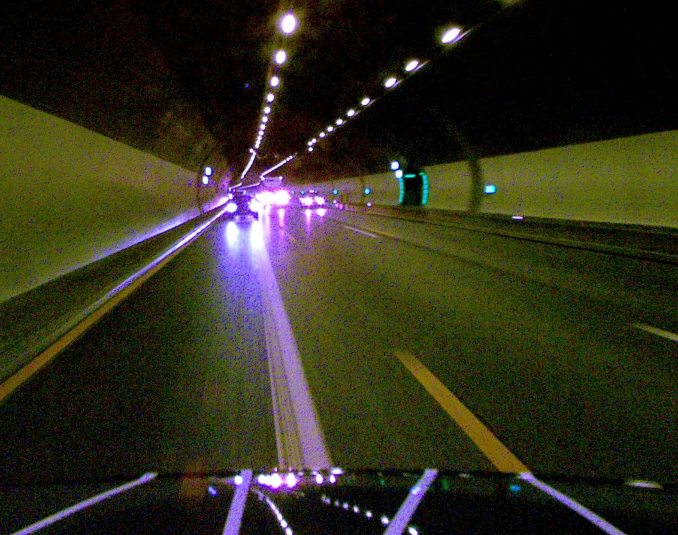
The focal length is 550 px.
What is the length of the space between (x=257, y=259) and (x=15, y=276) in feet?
19.5

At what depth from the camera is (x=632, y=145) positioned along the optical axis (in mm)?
20082

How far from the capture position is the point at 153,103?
15.0 metres

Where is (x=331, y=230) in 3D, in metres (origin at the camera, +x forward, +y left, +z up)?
(20.65, 0.48, 1.44)

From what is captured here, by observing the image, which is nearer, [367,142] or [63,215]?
[63,215]

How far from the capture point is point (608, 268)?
10523 mm

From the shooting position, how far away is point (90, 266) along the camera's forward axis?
11067 millimetres

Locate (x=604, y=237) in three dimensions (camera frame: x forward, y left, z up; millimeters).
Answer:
(12854, -5499, 720)

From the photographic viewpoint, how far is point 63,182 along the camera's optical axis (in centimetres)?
1007

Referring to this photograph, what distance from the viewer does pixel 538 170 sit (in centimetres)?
2630

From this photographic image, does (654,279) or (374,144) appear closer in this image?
(654,279)

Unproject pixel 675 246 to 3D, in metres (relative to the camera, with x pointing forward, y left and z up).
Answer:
(10.94, -5.83, 0.46)

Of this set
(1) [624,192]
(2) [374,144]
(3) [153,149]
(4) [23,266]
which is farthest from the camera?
(2) [374,144]

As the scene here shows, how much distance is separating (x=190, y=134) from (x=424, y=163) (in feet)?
68.2

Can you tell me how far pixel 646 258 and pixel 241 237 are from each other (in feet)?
40.5

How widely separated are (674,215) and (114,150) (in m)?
16.8

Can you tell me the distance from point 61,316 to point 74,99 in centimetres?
490

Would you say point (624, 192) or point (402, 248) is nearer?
point (402, 248)

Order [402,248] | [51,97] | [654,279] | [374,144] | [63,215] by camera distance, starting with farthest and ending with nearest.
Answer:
[374,144] → [402,248] → [63,215] → [654,279] → [51,97]

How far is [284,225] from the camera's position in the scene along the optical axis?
2387 cm

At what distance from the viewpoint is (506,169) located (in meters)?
29.3

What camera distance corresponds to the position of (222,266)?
1215 centimetres

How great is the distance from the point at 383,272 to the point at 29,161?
21.5 feet
